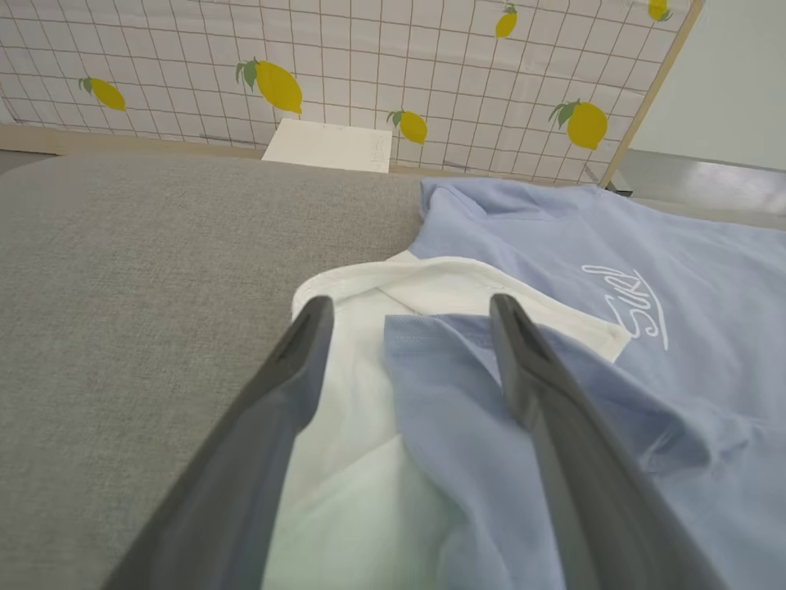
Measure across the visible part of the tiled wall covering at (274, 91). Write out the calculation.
Physical span ≈ 127.0 cm
Endpoints: (1, 91), (646, 91)
Span in pixels = 646 − 1 = 645 px
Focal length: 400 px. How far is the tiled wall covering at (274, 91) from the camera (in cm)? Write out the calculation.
Distance from the camera = focal length × physical span / span in pixels = 400 × 127.0 / 645 = 78.8 cm
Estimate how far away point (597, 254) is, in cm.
25.4
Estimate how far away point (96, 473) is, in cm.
15.0
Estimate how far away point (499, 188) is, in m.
0.274
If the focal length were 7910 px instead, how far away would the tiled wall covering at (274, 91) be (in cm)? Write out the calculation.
Distance from the camera = focal length × physical span / span in pixels = 7910 × 127.0 / 645 = 1557.5 cm
